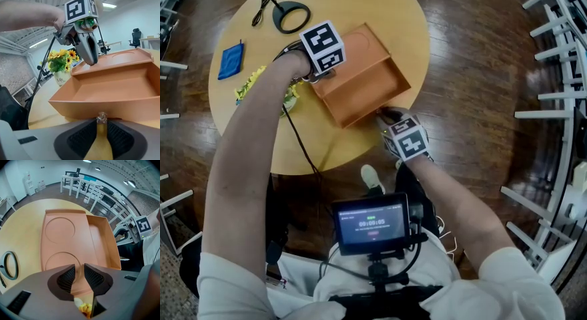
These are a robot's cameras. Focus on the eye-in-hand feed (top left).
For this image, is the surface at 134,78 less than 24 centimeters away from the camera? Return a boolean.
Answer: true
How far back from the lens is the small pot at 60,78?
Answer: 35.4 centimeters
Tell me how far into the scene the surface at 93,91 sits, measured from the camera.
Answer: 21.1 centimeters
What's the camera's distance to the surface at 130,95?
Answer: 13.1 centimeters
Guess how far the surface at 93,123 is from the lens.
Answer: 9.1 centimeters
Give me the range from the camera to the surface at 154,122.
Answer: 6.8 centimeters
